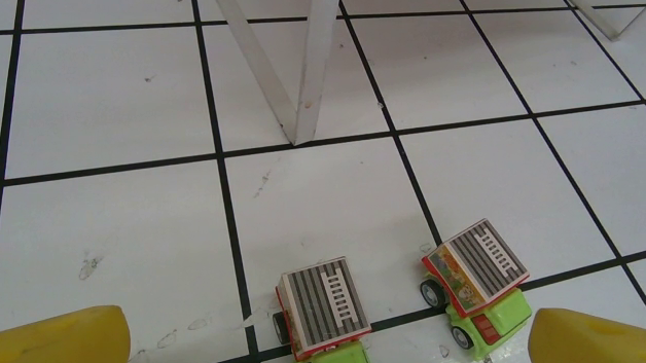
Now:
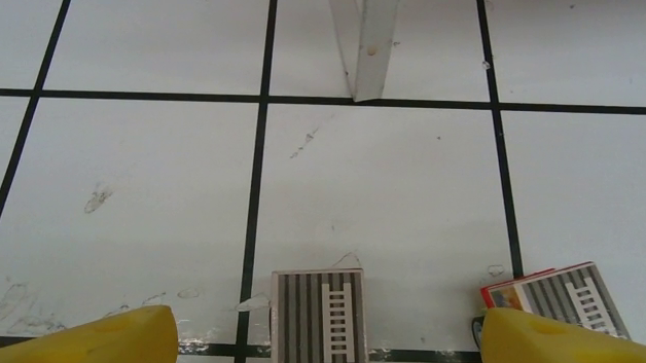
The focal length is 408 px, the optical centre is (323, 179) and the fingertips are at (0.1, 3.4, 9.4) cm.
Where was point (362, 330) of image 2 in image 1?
[357, 298]
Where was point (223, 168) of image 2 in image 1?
[200, 216]
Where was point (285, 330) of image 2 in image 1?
[303, 312]
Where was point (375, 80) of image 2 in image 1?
[310, 127]
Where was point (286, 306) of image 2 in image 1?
[299, 296]
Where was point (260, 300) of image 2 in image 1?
[260, 314]
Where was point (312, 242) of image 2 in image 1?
[289, 258]
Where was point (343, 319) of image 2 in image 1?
[342, 294]
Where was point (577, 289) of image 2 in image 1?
[481, 237]
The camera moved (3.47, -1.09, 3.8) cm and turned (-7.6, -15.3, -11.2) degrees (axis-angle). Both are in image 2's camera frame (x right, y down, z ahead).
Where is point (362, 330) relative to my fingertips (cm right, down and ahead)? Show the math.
Match in image 1: (357, 298)
Lens distortion: small
Without the rotation = (357, 298) rotated by (7.6, 15.3, 11.2) degrees = (449, 261)
Parallax in x = 449 - 362 = 87 px
Pixels from centre = 449 - 323 = 126 px
Depth = (focal length * move right - pixels from centre * move ahead) / parallax = (408 * 3.47 - 126 * 3.8) / 87 = (1415.76 - 478.8) / 87 = 936.96 / 87 = 10.8 cm
Right of the camera = (x - centre x) * depth / focal length = (362 - 323) * 10.8 / 408 = 1.0 cm
Down from the camera = (y - centre y) * depth / focal length = (330 - 179) * 10.8 / 408 = 4.0 cm
Offset = (right, down, depth) - fingertips = (1.0, 4.0, 10.8) - (0.1, 3.4, 9.4) = (0.9, 0.6, 1.4) cm
Would the fingertips close on that exact spot? maybe
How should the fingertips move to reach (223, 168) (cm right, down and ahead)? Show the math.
Match in image 1: (200, 216)
Lens distortion: small
Without the rotation = (200, 216) rotated by (7.6, 15.3, 11.2) degrees = (313, 148)
Parallax in x = 313 - 223 = 90 px
Pixels from centre = 313 - 323 = -10 px
Depth = (focal length * move right - pixels from centre * move ahead) / parallax = (408 * 3.47 - (-10) * 3.8) / 90 = (1415.76 - (-38)) / 90 = 1453.76 / 90 = 16.2 cm
Right of the camera = (x - centre x) * depth / focal length = (223 - 323) * 16.2 / 408 = -4.0 cm
Down from the camera = (y - centre y) * depth / focal length = (168 - 179) * 16.2 / 408 = -0.4 cm
Offset = (right, down, depth) - fingertips = (-4.0, -0.4, 16.2) - (0.1, 3.4, 9.4) = (-4.1, -3.8, 6.8) cm
Would the fingertips close on that exact spot? no
